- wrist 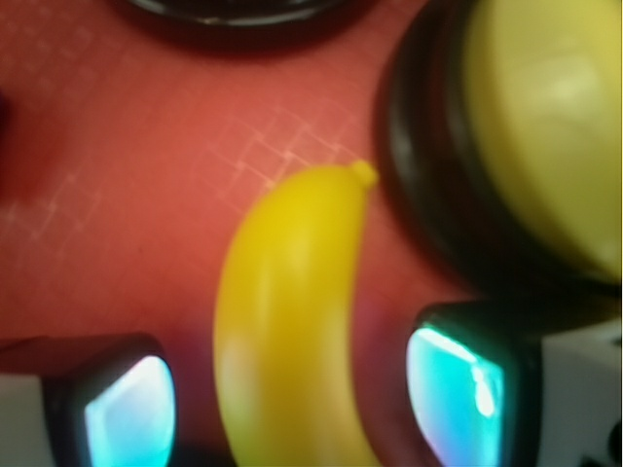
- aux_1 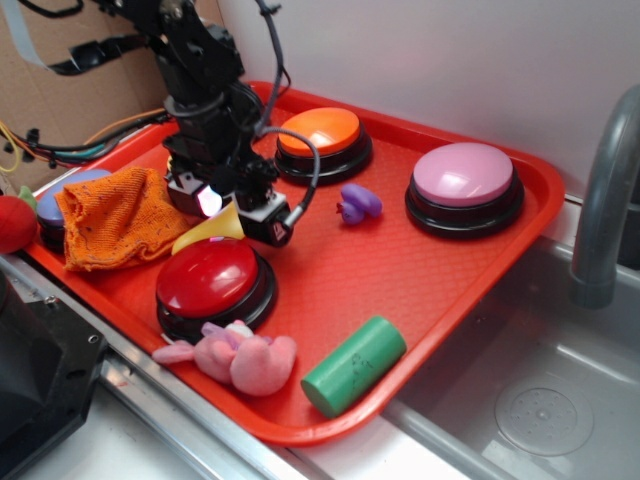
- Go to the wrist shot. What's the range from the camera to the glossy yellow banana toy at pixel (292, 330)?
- 53 mm
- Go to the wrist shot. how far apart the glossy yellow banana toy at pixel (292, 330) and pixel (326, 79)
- 61 mm
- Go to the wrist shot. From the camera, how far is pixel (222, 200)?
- 74 mm
